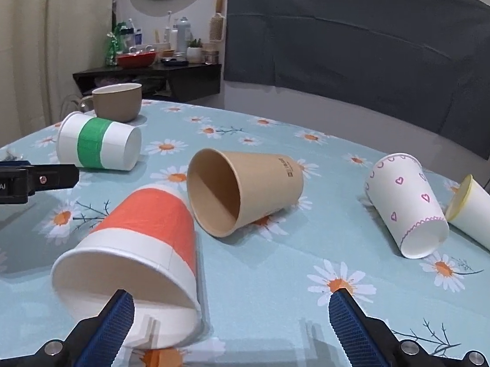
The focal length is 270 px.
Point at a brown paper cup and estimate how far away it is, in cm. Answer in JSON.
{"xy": [242, 192], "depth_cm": 18.4}
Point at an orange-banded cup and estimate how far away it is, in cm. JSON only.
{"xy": [137, 253], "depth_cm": 10.8}
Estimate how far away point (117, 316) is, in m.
0.094
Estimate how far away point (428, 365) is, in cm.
5.5
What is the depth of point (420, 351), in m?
0.062
